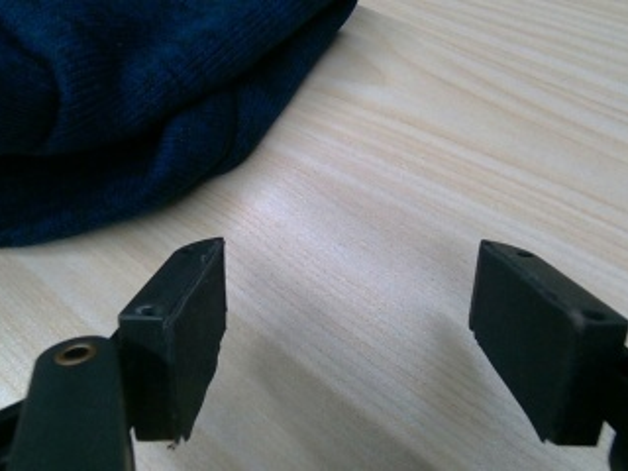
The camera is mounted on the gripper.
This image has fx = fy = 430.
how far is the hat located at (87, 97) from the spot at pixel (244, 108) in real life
5.1 cm.
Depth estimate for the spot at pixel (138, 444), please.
10.4 cm.
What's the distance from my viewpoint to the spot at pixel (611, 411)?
6.5 cm.
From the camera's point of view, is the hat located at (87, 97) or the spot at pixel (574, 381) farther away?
The hat located at (87, 97).
